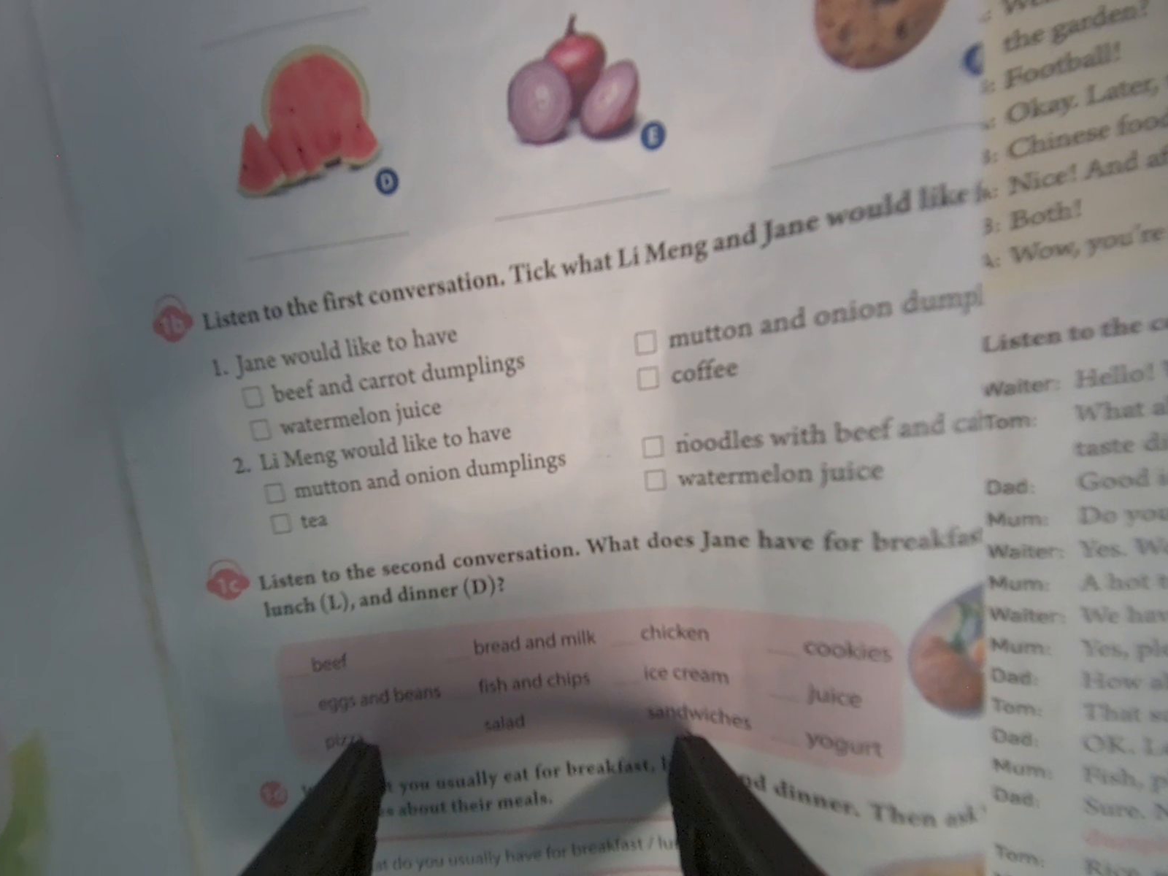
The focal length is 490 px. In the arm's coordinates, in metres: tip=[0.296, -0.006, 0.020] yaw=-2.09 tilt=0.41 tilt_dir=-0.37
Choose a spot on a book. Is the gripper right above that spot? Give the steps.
Book: pixel (666, 357)
Going straight down, the gripper lands at: (532, 715)
Gap right in the image: about 0.025 m
Gap up in the image: about 0.069 m
Image right, in the arm's axes = (cos(yaw), sin(yaw)) = (cos(-2.09), sin(-2.09)) = (-0.496, -0.868)
Image up, in the arm's axes = (-sin(yaw), cos(yaw)) = (0.868, -0.496)
Move = gap right * image right + gap up * image up = 0.025 * (-0.496, -0.868) + 0.069 * (0.868, -0.496) = (0.047, -0.056) m
New position = tip + move = (0.296, -0.006) + (0.047, -0.056) = (0.343, -0.062) m
Length of the move = sqrt(0.047^2 + (-0.056)^2) = 0.073 m
Lined up (within 0.02 m)? 0.073 >= 0.02, so no
